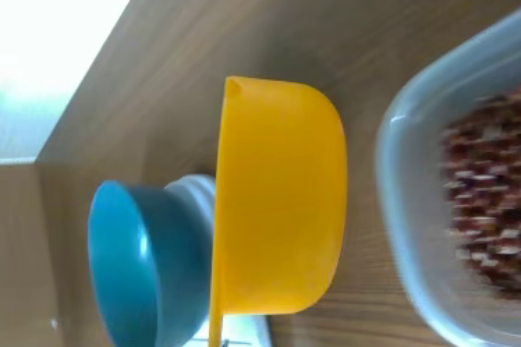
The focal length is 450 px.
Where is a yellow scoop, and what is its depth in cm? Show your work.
Pixel: (280, 180)
Endpoints: (275, 312), (286, 83)
Size in the image = √((286 − 275)² + (312 − 83)²) = 229 px
Physical size ≈ 5.8 cm
Depth = focal length × physical size ÷ size in the image = 450 × 5.8 ÷ 229 = 11.4 cm
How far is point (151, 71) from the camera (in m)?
0.548
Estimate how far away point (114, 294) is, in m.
0.475
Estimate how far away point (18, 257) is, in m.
1.115
